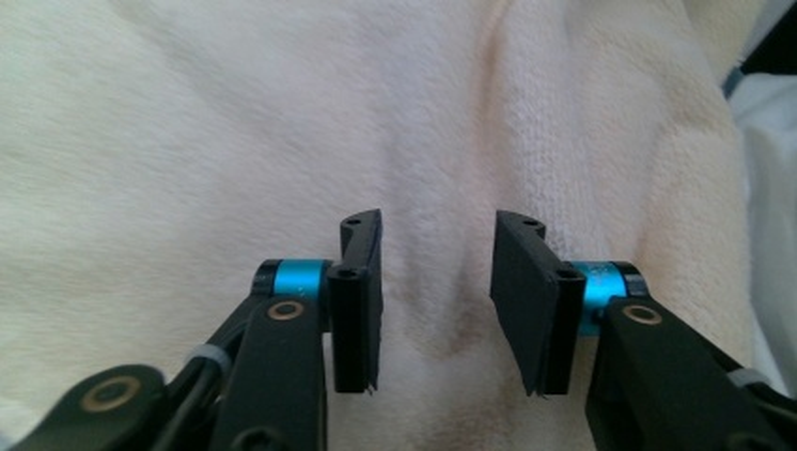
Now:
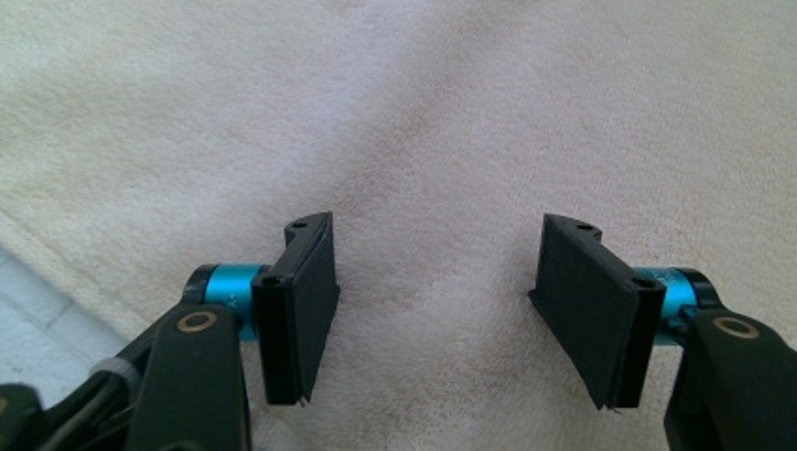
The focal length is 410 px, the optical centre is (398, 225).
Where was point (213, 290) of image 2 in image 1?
on the gripper
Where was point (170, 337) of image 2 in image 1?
on the gripper
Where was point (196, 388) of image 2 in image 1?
on the gripper
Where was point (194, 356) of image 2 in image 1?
on the gripper
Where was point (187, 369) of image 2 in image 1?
on the gripper
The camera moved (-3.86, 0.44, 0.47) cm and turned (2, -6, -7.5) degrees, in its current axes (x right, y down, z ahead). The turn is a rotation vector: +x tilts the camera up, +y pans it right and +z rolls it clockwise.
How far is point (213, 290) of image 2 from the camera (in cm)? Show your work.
Match in image 1: it moves with the camera, so can't triangulate
Estimated depth ~ 7.5 cm
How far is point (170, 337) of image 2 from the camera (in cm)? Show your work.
Match in image 1: it moves with the camera, so can't triangulate
Estimated depth ~ 6.1 cm
